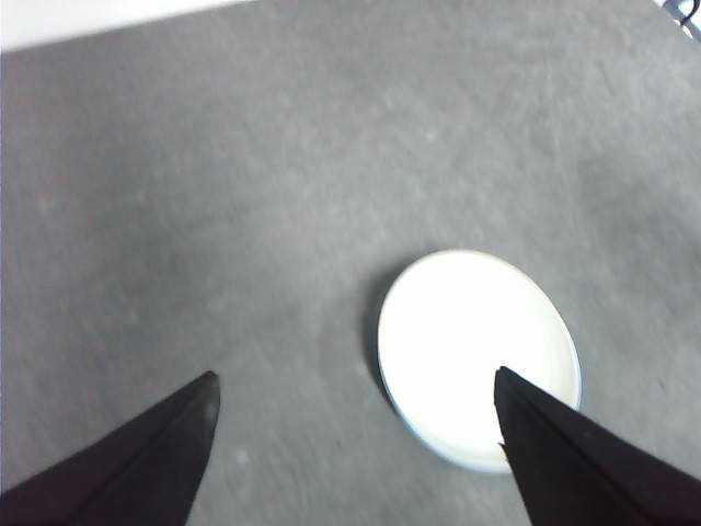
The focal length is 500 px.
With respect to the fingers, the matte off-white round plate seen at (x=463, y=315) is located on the right.
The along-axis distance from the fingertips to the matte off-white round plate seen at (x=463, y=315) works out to 0.347 m.
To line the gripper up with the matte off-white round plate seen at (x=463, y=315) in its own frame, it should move 0.105 m right and 0.153 m down.
